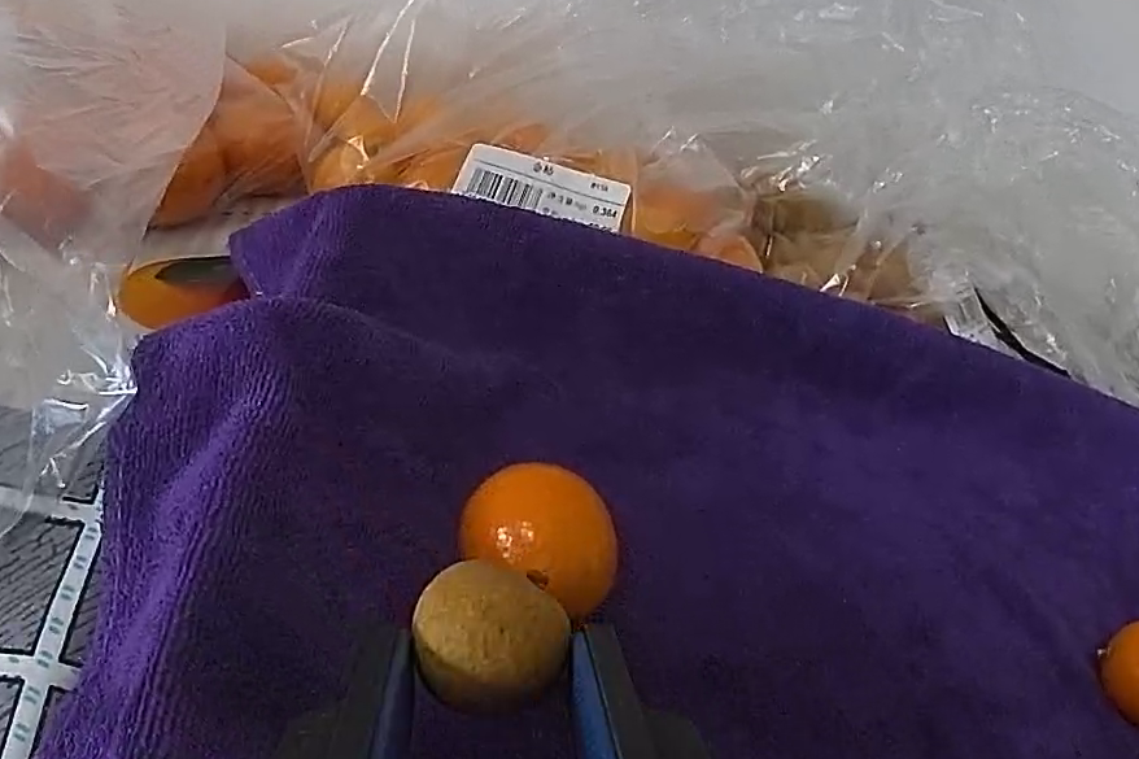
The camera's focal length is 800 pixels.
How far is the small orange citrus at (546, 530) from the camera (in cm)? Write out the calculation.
Physical size: about 3.2 cm
Opposite edges: (475, 491), (617, 570)
Size in pixels = sqrt((617 - 475)^2 + (570 - 491)^2) = 162 px
Depth = focal length * physical size / size in pixels = 800 * 3.2 / 162 = 15.8 cm
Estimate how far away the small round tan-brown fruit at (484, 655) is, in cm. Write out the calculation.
Physical size: about 2.2 cm
Opposite edges: (469, 709), (509, 569)
Size in pixels = sqrt((509 - 469)^2 + (709 - 569)^2) = 146 px
Depth = focal length * physical size / size in pixels = 800 * 2.2 / 146 = 12.1 cm
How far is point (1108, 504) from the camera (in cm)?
24.4
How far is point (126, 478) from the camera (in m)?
0.14
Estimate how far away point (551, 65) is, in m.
0.27
